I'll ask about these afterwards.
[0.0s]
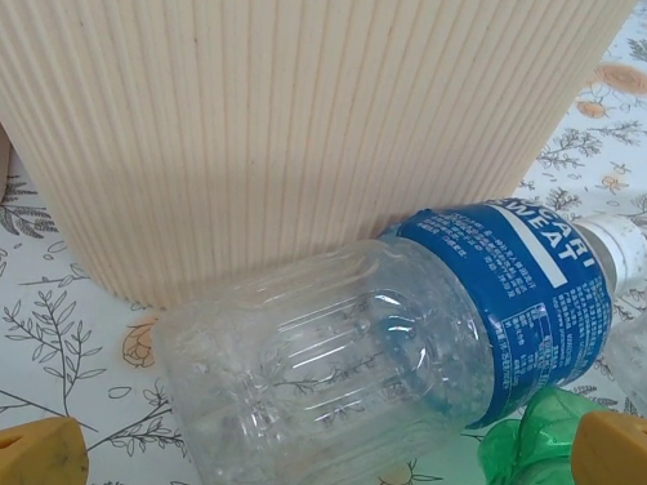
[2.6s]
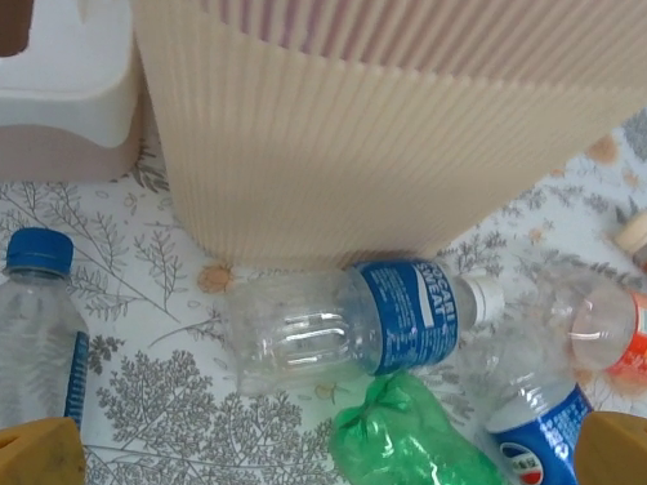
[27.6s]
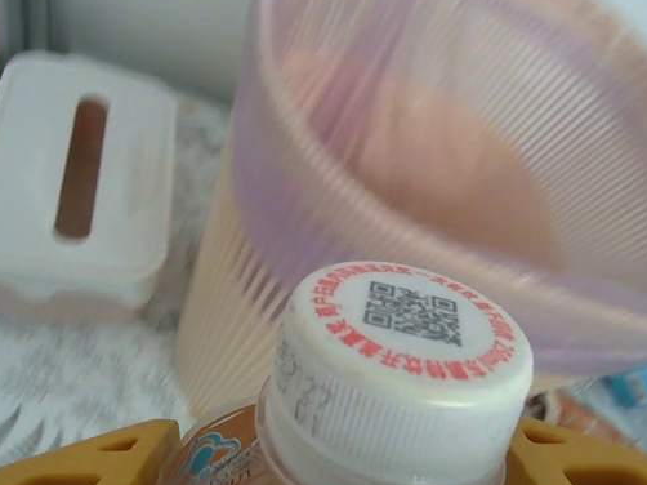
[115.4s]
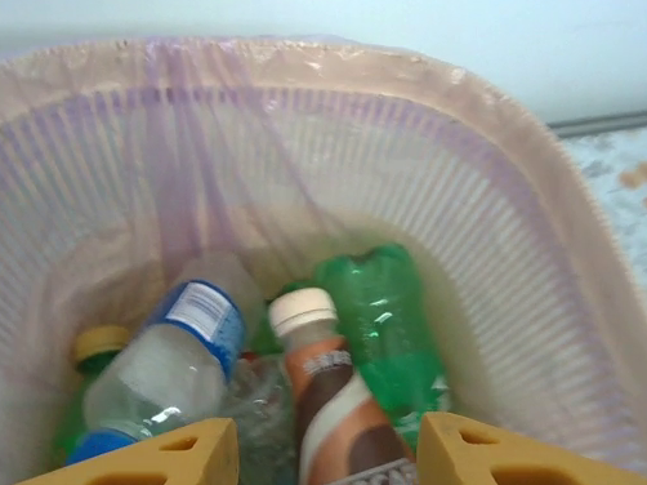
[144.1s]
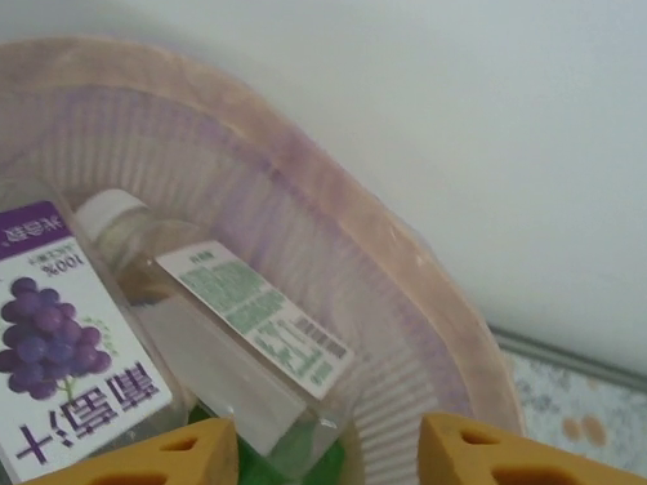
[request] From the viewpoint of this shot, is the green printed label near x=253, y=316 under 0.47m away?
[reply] yes
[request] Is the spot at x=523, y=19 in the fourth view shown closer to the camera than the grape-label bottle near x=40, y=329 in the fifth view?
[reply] no
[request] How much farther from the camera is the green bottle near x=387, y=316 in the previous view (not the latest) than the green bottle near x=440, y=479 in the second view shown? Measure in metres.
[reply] 0.04m
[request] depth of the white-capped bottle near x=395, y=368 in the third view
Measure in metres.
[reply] approx. 0.06m
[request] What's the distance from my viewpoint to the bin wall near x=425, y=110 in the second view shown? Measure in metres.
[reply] approx. 0.17m
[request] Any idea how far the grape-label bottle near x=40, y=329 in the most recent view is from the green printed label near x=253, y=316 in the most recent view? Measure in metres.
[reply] approx. 0.09m
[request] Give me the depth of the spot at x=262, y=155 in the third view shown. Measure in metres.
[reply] approx. 0.17m
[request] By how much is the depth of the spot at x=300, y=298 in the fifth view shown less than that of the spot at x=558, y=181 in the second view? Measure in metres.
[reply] 0.16m
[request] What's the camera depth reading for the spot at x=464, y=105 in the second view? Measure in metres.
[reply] approx. 0.16m
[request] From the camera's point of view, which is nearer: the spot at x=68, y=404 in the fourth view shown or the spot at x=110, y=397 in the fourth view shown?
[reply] the spot at x=110, y=397 in the fourth view shown
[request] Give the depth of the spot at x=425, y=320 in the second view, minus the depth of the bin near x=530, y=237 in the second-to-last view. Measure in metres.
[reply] 0.05m
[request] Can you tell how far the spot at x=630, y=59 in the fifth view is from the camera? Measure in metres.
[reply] approx. 0.37m
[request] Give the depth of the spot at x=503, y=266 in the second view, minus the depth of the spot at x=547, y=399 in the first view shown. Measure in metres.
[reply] 0.24m
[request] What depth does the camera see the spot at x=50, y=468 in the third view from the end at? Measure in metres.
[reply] approx. 0.07m
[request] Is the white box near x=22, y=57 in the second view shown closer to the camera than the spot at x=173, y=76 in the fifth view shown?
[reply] no
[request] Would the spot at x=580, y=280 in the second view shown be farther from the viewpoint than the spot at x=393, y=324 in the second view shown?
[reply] yes
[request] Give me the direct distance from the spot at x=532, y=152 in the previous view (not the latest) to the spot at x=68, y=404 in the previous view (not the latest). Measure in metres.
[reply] approx. 0.26m
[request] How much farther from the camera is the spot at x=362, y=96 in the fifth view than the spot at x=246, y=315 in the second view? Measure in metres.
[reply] 0.15m
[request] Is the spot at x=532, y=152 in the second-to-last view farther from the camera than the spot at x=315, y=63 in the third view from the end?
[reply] no
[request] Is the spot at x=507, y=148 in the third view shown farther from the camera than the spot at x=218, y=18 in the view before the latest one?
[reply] no
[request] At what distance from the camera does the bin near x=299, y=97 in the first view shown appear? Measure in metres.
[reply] approx. 0.12m
